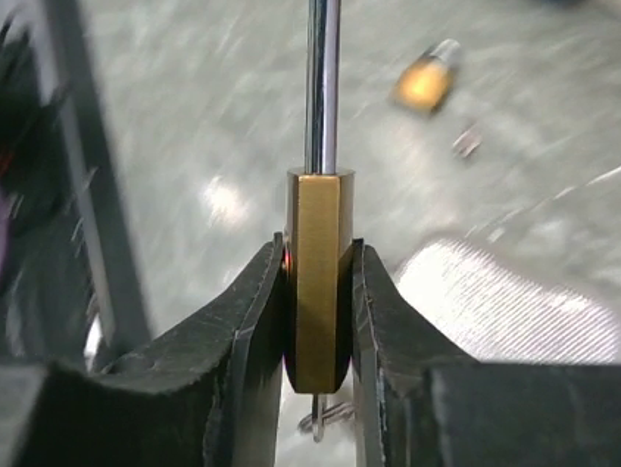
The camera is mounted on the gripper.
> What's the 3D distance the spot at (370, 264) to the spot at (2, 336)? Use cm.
About 42.2 cm, straight-line.
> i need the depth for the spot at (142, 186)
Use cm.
The depth is 47.7 cm.
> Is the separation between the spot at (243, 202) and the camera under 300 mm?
no
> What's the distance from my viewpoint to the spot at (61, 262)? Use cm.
Depth: 47.1 cm.
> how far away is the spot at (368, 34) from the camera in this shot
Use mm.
I'd say 470 mm.
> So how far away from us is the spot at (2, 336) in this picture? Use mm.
Somewhere near 460 mm.
